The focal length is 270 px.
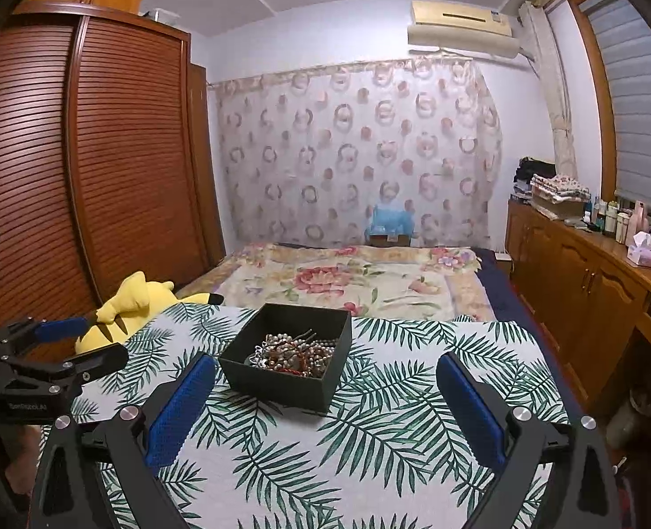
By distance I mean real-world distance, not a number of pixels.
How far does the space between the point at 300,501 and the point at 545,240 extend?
70.47 inches

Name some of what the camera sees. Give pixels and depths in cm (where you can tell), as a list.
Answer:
- box [283, 384]: 26.4 cm
- wooden wardrobe [82, 157]
- jewelry [294, 355]: 33.5 cm

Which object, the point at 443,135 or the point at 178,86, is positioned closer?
the point at 178,86

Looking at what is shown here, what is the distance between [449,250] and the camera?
1.407 m

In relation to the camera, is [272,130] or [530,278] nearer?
[530,278]

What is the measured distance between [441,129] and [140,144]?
1931mm

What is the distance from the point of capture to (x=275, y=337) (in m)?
0.383

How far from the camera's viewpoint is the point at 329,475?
197 mm

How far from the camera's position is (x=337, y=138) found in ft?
6.472

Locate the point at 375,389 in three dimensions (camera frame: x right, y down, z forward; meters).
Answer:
(0.059, 0.145, 0.292)

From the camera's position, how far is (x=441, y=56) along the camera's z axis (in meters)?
1.513

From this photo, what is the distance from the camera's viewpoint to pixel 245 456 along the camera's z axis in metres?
0.218

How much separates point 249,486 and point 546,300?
5.713ft

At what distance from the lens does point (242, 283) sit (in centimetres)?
122.8

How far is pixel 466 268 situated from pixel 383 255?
44.1 centimetres

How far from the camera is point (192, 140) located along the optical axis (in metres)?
1.256

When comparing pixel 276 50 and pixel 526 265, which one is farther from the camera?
pixel 276 50

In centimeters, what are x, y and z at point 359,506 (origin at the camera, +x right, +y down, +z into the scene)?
(2.9, 20.3, 16.4)
